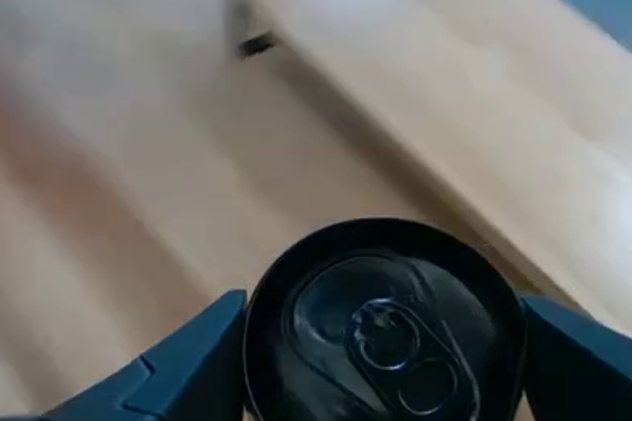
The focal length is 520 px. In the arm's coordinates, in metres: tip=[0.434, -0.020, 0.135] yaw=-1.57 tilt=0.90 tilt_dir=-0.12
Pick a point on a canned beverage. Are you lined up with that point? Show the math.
Canned beverage: at (383, 337)
Spot straight below the gripper: (395, 314)
Error right in the picture ≈ -0.006 m
Error up in the picture ≈ -0.009 m
Picture right, in the arm's axes = (cos(yaw), sin(yaw)) = (cos(-1.57), sin(-1.57)) = (0.001, -1.000)
Picture up, in the arm's axes = (-sin(yaw), cos(yaw)) = (1.000, 0.001)
Move = error right × picture right + error up × picture up = -0.006 × (0.001, -1.000) + (-0.009) × (1.000, 0.001) = (-0.009, 0.006) m
Goal = tip + move = (0.434, -0.020) + (-0.009, 0.006) = (0.425, -0.014) m
Distance to move = √((-0.009)² + 0.006²) = 0.011 m
Lined up (within 0.02 m)? 0.011 < 0.02, so yes
